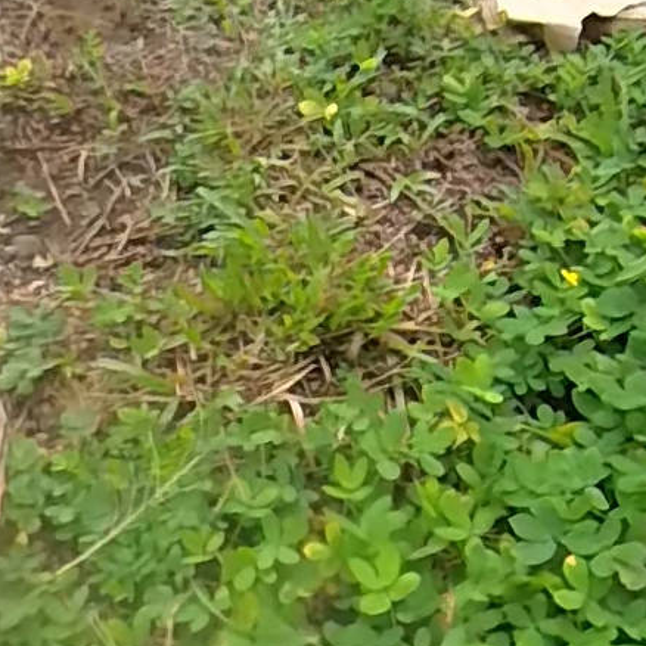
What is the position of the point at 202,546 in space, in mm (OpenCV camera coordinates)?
(-83, 153, 568)

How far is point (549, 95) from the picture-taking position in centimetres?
91.0

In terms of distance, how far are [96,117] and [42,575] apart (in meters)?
0.479

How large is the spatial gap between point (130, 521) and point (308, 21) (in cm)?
67.3

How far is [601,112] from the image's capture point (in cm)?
85.1

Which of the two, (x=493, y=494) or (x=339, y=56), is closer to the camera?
(x=493, y=494)

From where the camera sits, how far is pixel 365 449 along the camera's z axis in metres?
0.596

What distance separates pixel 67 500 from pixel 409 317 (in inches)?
12.60

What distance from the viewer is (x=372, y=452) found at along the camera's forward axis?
0.590 metres

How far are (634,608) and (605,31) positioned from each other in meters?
0.682

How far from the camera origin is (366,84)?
0.876 meters

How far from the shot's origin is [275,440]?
24.10 inches

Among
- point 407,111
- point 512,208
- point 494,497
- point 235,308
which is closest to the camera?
point 494,497

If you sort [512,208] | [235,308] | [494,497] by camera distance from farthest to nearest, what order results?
[512,208]
[235,308]
[494,497]

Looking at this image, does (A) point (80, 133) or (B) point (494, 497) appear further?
(A) point (80, 133)

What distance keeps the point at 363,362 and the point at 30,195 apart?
362 millimetres

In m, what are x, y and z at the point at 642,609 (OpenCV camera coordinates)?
(0.190, 0.171, 0.498)

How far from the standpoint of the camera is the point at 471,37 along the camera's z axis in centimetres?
96.4

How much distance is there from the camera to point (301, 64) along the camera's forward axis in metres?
0.915

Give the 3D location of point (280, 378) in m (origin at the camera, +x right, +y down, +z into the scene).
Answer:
(-0.034, 0.044, 0.662)

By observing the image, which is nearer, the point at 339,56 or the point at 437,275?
the point at 437,275

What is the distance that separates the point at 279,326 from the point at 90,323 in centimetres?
16.7

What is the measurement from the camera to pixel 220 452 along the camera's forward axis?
1.981 feet
